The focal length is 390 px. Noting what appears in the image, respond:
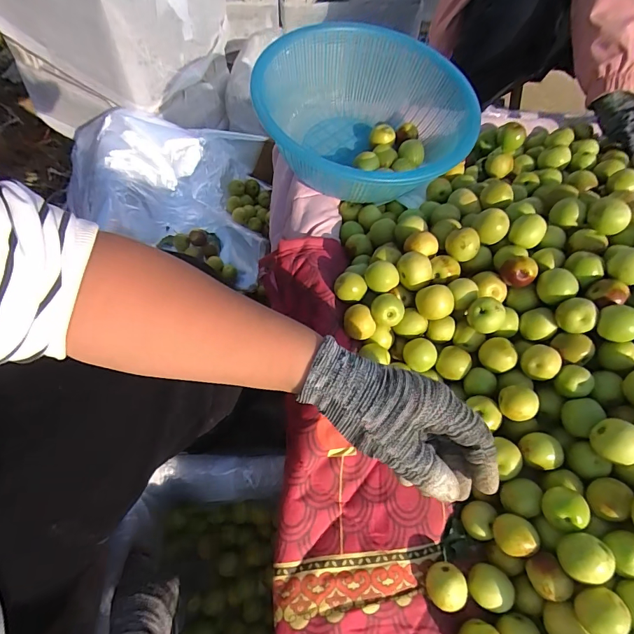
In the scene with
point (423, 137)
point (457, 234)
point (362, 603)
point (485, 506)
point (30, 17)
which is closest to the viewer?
point (362, 603)

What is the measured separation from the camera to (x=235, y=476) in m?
0.484

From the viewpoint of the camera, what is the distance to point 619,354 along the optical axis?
0.350m

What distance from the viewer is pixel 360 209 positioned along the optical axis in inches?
19.95

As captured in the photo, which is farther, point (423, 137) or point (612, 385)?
point (423, 137)

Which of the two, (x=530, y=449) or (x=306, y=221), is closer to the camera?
(x=530, y=449)

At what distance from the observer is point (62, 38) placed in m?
0.817

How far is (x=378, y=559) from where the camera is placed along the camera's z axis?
32.2 cm

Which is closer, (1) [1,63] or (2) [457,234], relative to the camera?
(2) [457,234]

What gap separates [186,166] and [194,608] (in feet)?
2.635

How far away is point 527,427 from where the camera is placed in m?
0.356

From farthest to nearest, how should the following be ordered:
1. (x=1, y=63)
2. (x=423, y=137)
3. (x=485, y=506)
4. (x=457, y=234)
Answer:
(x=1, y=63) → (x=423, y=137) → (x=457, y=234) → (x=485, y=506)

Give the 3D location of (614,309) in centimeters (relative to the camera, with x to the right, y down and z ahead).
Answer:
(26.1, -0.6, 34.8)

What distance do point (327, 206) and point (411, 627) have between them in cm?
43.8

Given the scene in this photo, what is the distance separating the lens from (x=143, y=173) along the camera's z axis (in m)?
0.815

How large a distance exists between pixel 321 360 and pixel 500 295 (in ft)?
0.773

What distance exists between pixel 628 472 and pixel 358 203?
382mm

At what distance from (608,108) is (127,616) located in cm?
86.1

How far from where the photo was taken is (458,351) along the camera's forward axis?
0.387 m

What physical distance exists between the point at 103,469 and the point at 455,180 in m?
0.511

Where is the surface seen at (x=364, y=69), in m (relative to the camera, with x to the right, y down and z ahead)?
(0.064, -0.340, 0.544)

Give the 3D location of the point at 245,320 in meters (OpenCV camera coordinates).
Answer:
(-0.051, 0.003, 0.274)

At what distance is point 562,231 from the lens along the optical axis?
1.357 feet
